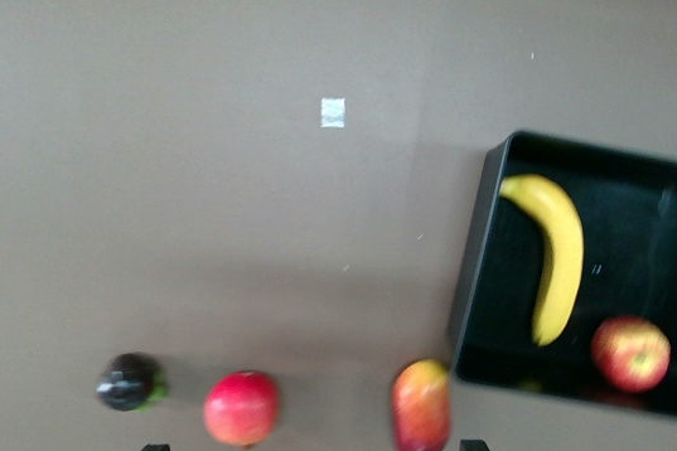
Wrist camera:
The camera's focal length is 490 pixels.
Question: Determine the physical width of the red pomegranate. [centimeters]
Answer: roughly 8.1cm

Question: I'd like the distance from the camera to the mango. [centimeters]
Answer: roughly 52.7cm

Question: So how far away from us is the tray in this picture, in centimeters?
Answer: roughly 54.3cm

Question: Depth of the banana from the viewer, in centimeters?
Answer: roughly 51.3cm

